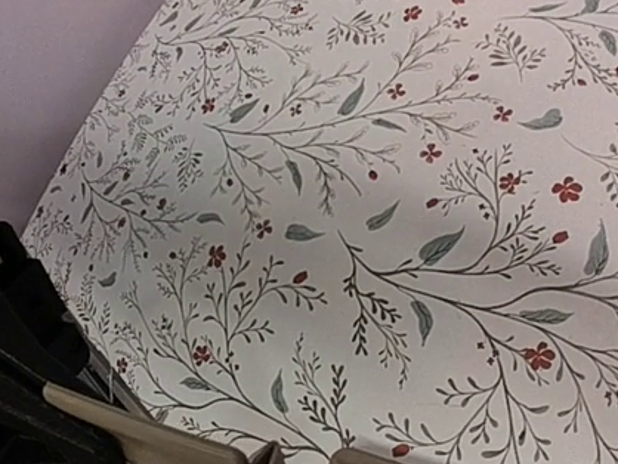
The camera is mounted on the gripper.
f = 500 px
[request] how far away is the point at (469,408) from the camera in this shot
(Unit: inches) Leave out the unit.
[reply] 9.8
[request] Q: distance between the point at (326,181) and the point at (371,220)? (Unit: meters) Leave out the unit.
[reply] 0.051
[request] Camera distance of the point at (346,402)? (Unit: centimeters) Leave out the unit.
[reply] 28.7
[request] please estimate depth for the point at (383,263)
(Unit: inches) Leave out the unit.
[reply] 12.2
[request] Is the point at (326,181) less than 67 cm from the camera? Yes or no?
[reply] yes
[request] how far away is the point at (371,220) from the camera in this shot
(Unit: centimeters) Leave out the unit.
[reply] 32.6
